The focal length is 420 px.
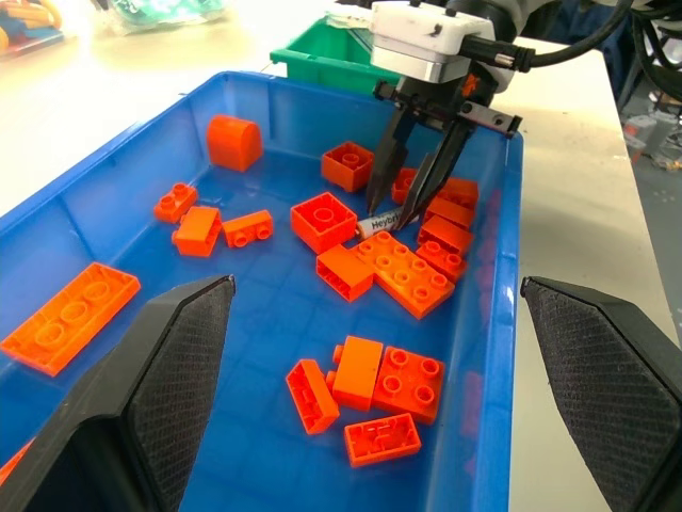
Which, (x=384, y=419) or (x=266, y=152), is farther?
(x=266, y=152)

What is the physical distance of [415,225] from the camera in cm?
28.7

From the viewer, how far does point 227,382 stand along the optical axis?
20.3 cm

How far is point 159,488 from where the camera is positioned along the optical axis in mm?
62

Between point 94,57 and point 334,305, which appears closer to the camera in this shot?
point 334,305

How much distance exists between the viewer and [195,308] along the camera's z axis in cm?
7.9

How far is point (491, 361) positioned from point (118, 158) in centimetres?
22.5

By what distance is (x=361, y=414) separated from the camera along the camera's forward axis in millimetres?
194

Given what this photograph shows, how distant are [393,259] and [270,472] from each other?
0.438 ft

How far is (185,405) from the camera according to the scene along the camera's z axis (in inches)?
2.82

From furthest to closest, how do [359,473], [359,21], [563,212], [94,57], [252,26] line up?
[252,26] → [94,57] → [359,21] → [563,212] → [359,473]

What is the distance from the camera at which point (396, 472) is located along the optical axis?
0.18 metres

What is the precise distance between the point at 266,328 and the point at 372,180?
4.91 inches

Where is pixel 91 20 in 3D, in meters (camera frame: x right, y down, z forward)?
(-0.317, -0.300, 0.519)

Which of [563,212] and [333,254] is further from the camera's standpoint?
[563,212]

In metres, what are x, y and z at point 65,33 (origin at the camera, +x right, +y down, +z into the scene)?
(-0.355, -0.289, 0.527)

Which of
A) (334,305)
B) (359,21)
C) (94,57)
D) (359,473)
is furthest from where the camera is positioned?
(94,57)

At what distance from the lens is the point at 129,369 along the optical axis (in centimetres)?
6.1

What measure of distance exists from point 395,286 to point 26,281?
0.617 ft

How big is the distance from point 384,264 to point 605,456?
18.5 cm

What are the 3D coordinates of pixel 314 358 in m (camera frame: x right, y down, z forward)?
(-0.014, 0.052, 0.215)

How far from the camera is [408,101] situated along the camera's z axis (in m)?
0.26

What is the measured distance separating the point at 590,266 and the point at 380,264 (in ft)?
0.51
